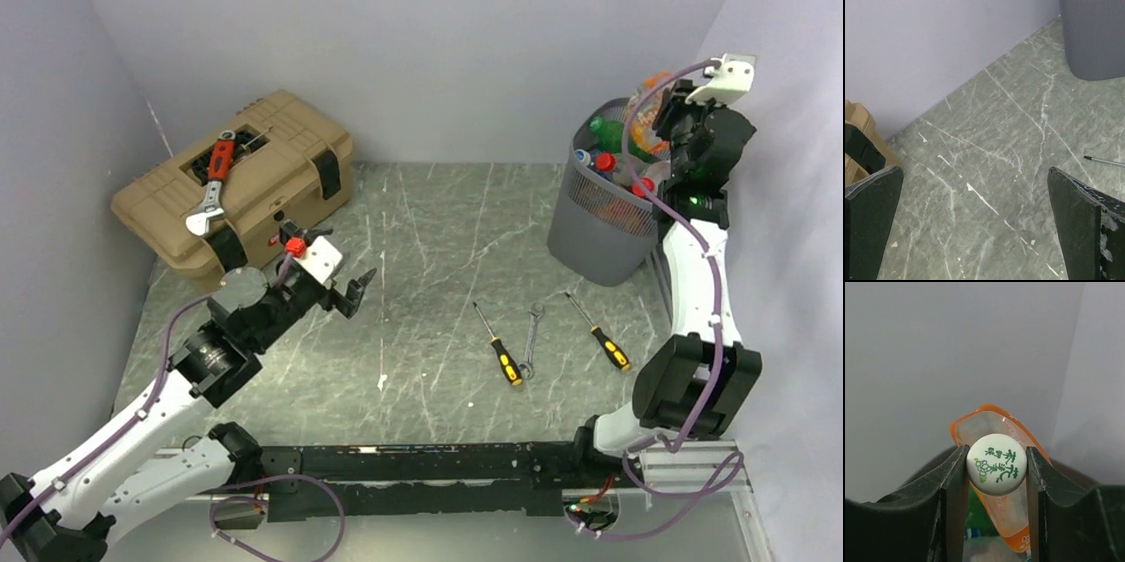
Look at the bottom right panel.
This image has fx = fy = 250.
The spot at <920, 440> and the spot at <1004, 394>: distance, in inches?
7.4

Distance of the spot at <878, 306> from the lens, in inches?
14.0

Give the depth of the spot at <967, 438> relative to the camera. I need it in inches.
6.7

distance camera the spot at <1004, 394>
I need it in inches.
18.0

